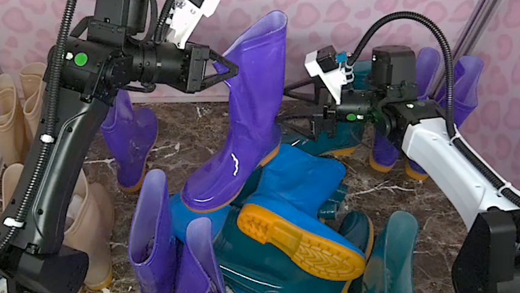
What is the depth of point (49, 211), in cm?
48.5
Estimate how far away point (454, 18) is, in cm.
108.5
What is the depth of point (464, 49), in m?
1.115
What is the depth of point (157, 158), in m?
1.113
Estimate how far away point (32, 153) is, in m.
0.493
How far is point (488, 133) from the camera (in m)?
1.074
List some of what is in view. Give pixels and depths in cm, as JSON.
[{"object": "beige rain boot lying", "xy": [12, 173], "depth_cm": 76.7}, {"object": "beige rain boot", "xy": [9, 122], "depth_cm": 83.8}, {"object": "blue rain boot yellow sole", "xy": [293, 187], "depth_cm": 91.6}, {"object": "purple rain boot", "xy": [153, 251], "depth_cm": 66.5}, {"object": "purple rain boot", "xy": [199, 274], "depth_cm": 65.0}, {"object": "large teal boot yellow sole", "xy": [259, 275], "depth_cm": 82.6}]
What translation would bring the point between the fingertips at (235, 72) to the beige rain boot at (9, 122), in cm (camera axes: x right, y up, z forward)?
-40.7, -7.0, 16.3
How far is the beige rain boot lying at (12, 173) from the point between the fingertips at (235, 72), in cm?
41.5
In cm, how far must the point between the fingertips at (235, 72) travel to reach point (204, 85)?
6.5
